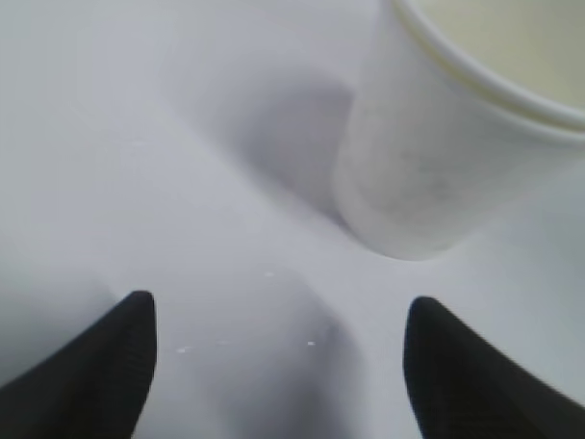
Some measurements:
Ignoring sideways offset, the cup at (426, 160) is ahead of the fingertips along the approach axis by 1.5 cm.
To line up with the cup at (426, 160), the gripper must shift right.
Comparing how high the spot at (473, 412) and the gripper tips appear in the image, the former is lower.
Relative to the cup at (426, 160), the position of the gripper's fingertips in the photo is lower.
